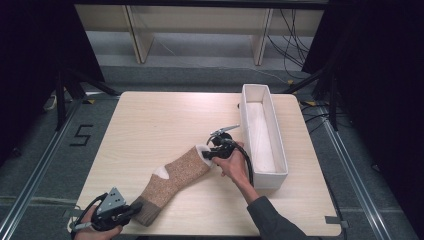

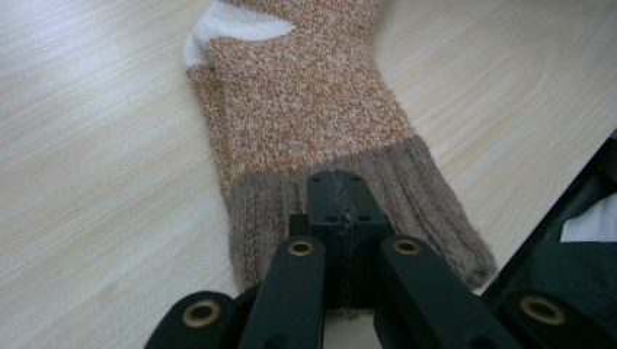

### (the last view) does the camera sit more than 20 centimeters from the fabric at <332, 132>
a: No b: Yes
a

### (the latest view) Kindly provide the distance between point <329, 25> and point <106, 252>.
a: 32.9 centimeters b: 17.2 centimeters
b

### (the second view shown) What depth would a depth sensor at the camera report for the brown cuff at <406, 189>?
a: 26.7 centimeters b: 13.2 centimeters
b

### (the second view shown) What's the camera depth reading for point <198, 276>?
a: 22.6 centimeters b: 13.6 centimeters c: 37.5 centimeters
b

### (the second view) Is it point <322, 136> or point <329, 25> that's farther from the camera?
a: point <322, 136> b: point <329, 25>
b

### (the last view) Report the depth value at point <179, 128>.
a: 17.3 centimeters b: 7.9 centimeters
a

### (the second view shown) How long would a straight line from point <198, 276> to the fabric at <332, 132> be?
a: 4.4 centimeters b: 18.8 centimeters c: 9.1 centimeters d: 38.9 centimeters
c

